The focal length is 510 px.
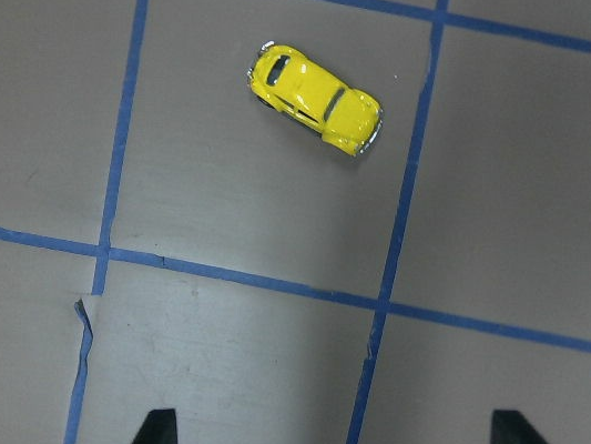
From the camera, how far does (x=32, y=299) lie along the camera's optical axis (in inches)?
16.93

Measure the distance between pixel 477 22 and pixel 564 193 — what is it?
159 millimetres

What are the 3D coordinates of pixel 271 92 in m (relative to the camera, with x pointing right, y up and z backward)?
(-0.019, 0.102, -0.406)

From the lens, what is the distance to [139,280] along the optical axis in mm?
430

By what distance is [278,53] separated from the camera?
1.328 ft

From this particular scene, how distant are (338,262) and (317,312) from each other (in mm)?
46

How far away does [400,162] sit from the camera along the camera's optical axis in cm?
42.9

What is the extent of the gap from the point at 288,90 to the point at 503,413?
12.21 inches

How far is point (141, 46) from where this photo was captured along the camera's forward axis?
0.423 m

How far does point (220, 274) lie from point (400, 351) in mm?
167

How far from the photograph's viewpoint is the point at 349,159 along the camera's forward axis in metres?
0.429

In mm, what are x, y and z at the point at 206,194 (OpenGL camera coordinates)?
(-74, 23, -428)

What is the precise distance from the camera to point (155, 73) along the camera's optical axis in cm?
42.4

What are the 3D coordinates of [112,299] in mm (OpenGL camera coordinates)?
(-154, -65, -431)

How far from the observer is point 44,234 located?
42.8 cm

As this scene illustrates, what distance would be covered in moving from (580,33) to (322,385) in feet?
1.189

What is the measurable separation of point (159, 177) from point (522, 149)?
303 millimetres

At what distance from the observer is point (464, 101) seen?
427 millimetres
